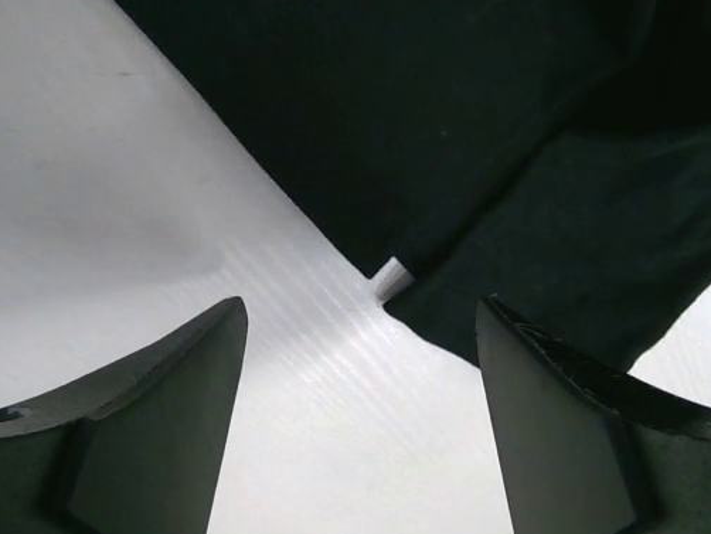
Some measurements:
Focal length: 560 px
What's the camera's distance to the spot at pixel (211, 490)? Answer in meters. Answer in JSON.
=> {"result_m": 0.121}
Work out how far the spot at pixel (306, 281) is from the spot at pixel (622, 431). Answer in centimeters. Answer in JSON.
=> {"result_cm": 11.5}
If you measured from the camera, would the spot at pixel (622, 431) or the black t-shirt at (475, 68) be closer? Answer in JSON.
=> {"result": "spot at pixel (622, 431)"}
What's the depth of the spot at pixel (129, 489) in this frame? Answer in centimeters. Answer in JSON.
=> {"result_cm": 8.0}
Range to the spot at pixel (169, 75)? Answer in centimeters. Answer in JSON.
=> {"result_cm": 12.6}
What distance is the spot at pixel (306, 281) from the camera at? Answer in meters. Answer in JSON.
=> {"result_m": 0.170}
